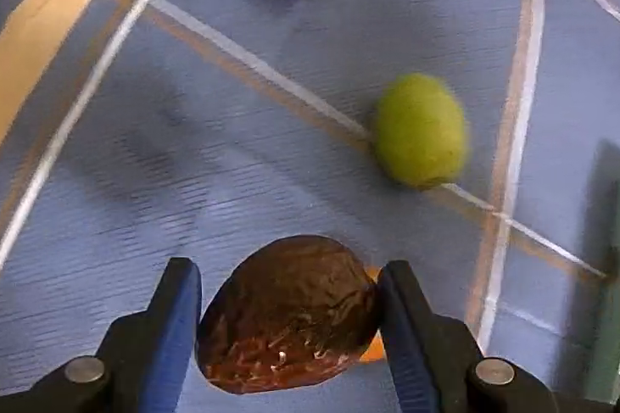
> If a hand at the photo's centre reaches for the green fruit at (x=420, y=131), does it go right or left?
right
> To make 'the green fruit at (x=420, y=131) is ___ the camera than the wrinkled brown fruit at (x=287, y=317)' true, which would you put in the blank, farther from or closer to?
farther from
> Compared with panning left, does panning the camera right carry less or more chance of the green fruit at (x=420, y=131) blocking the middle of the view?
more
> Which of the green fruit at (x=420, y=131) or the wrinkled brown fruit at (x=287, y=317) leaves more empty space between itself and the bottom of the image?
the green fruit
